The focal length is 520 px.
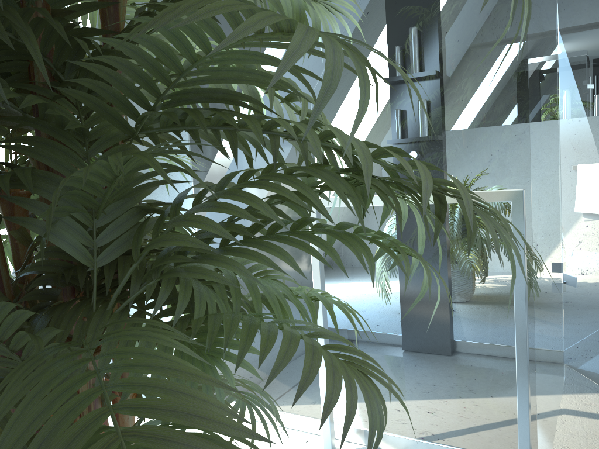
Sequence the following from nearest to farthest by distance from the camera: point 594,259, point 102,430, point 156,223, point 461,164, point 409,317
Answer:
point 102,430
point 156,223
point 461,164
point 409,317
point 594,259

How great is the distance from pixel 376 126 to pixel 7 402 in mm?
1421

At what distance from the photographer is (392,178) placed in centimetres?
54

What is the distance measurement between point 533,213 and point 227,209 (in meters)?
2.19

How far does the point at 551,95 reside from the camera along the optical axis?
2258mm

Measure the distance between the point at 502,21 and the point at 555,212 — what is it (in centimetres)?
118

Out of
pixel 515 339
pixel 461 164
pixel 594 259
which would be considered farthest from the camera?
pixel 594 259

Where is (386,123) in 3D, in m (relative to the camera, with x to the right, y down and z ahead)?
(0.27, -0.31, 1.61)

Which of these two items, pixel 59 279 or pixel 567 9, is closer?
pixel 59 279

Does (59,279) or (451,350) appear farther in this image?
(451,350)

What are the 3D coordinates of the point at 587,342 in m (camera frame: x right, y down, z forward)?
(1.21, 0.50, 2.18)

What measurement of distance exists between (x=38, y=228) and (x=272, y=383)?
1.59 m

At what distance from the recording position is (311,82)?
1.72m

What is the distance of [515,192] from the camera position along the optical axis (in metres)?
1.32

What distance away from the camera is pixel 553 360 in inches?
93.6

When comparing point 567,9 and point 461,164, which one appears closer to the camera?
point 461,164

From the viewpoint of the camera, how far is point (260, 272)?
2.08ft

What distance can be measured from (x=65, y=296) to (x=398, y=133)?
1.21m

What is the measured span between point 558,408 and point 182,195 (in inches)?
75.8

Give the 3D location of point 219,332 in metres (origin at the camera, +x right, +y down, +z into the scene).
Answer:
(-0.08, 0.11, 0.53)

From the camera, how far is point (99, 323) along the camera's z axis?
50 centimetres

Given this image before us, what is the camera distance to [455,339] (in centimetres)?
158

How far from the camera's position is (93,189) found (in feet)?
1.59
